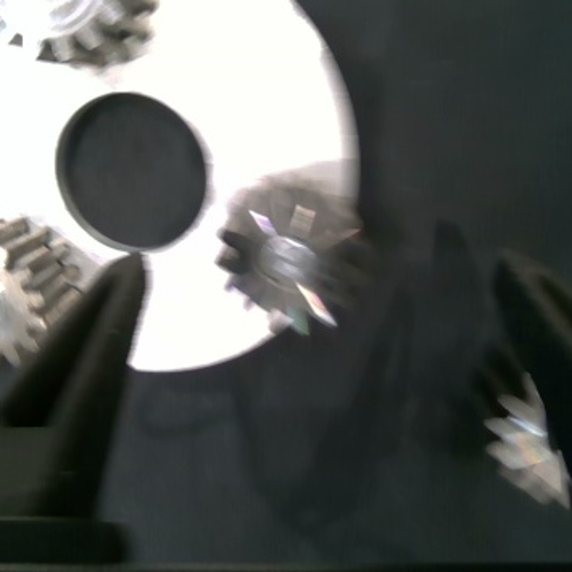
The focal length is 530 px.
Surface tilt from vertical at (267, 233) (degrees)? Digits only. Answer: 61
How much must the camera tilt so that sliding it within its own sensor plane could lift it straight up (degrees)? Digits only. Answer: 71
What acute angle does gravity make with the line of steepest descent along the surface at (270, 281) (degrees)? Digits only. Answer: 68
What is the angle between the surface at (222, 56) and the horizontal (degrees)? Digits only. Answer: 1
